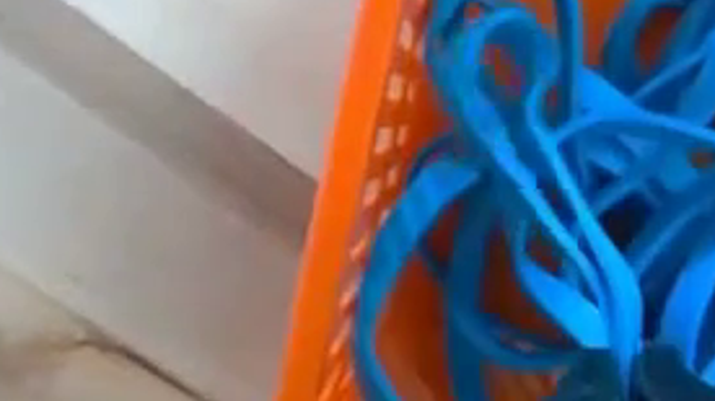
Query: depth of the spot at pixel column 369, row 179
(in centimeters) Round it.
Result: 11
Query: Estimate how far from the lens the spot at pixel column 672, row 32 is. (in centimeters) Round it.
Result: 14
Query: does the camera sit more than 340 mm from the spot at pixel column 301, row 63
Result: no
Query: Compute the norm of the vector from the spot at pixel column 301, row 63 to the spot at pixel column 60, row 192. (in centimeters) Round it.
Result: 5
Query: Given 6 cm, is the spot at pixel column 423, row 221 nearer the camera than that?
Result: no
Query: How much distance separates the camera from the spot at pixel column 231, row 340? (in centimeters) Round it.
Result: 16
